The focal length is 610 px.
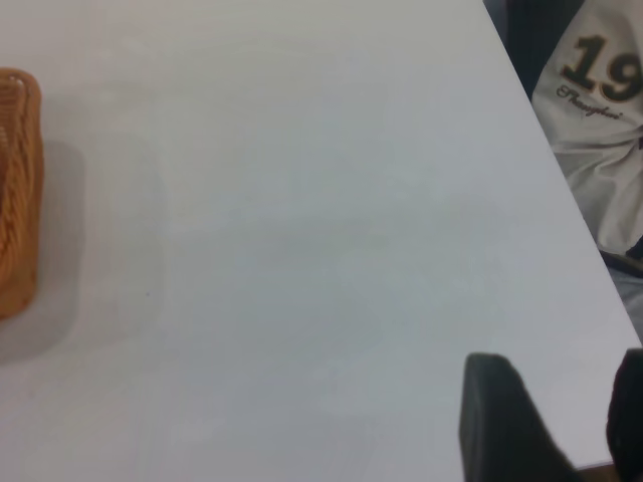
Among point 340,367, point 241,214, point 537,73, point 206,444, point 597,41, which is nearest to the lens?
point 206,444

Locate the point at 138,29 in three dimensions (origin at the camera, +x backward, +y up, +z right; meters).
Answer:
(-0.621, 0.219, -0.179)

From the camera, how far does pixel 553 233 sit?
503 mm

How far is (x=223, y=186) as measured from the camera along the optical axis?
20.59 inches

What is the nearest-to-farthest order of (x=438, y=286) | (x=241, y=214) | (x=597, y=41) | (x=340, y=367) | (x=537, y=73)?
(x=340, y=367) < (x=438, y=286) < (x=241, y=214) < (x=597, y=41) < (x=537, y=73)

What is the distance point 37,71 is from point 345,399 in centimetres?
42.7

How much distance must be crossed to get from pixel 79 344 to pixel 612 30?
0.581 metres

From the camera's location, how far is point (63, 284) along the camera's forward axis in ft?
1.553

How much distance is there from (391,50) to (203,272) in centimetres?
30.0

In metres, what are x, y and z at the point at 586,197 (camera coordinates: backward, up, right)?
(-0.671, 0.053, 0.294)

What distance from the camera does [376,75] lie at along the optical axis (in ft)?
1.944

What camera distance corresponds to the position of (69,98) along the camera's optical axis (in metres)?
0.572

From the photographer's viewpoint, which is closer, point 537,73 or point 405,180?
point 405,180

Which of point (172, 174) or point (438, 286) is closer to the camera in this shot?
point (438, 286)

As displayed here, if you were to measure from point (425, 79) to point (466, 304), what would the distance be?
238mm

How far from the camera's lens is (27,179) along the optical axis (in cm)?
41.9

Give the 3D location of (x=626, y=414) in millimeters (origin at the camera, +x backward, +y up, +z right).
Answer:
(-121, -33, 61)

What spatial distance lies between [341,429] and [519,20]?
55.4 cm

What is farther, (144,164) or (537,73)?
(537,73)

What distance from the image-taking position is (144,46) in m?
0.609

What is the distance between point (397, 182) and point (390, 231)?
0.168 ft

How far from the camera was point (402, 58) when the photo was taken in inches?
23.79

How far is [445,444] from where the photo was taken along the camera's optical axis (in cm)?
41.6
